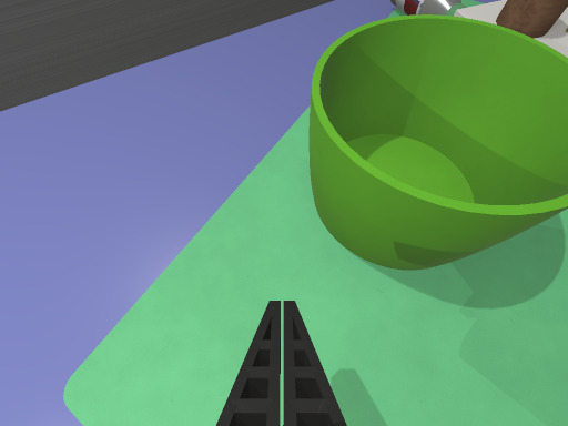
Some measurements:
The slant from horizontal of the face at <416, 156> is 0°.
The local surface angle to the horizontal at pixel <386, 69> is 87°.
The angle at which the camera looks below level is 61°.
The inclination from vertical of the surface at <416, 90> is 4°.
